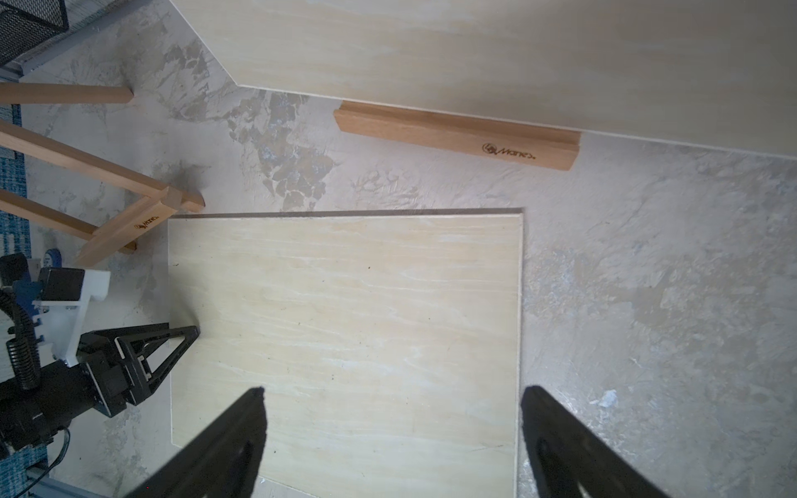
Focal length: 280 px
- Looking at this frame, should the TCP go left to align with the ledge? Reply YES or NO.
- NO
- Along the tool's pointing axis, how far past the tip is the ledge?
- 162mm
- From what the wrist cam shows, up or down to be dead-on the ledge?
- up
